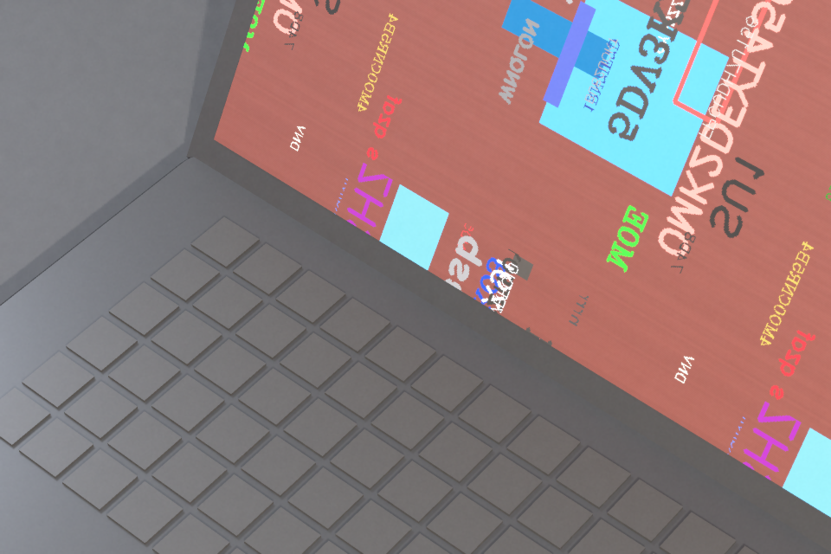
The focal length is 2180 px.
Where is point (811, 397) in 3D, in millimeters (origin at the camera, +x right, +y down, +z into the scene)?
(115, 35, 631)

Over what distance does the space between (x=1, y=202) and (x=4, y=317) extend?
0.212 feet

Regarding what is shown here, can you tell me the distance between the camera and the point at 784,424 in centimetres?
63.7

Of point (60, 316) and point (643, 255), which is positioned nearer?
point (643, 255)

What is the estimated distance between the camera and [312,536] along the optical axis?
0.640 meters

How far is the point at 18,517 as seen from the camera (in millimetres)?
647

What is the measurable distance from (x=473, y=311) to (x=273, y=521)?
0.099 meters

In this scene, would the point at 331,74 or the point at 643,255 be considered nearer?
the point at 643,255

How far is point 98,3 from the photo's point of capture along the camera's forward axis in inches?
32.32

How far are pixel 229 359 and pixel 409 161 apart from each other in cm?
8.5

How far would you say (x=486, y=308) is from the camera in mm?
690

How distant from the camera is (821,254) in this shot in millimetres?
623

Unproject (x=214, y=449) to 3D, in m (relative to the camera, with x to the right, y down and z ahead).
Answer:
(-0.061, 0.052, 0.662)

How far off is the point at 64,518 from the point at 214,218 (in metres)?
0.128

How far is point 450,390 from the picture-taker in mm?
676

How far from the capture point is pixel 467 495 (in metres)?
0.651

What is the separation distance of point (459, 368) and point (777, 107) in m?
0.132

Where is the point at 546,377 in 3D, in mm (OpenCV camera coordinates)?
(41, 32, 681)

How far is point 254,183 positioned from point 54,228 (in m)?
0.071

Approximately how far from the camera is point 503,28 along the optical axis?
67.1 cm
